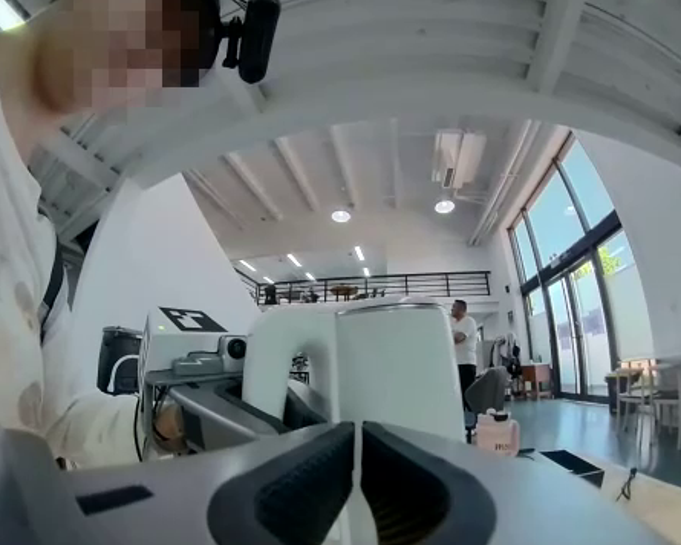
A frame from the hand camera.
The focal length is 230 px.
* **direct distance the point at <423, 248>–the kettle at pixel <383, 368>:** 23 ft
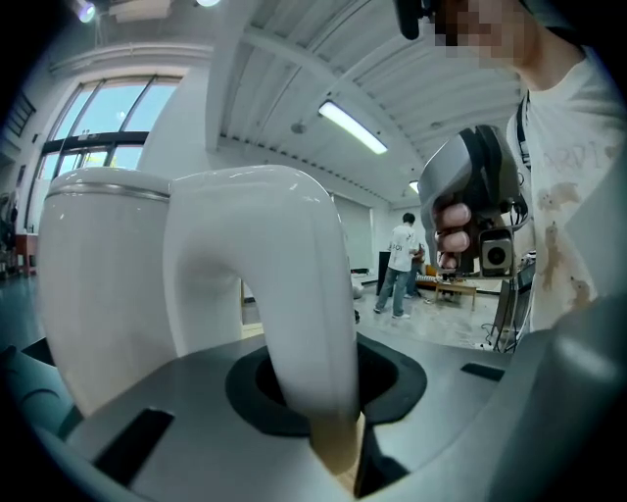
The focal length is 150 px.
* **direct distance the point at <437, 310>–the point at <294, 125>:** 13 ft
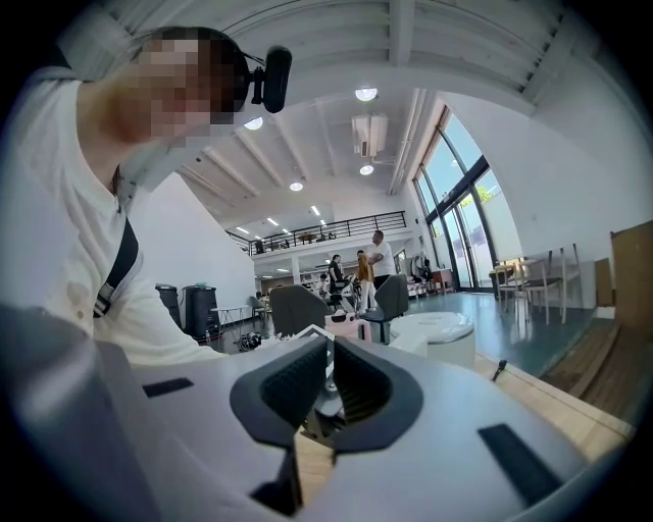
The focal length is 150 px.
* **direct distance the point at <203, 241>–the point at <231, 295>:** 5 ft
